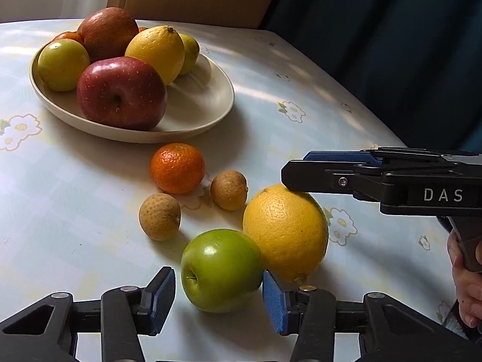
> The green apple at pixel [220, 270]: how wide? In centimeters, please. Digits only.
4.1
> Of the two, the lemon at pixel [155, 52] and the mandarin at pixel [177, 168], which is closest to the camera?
mandarin
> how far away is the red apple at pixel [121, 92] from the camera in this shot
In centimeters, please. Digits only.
19.8
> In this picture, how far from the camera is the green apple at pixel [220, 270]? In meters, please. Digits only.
0.140
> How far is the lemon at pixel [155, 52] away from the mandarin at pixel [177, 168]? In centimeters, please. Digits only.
11.7
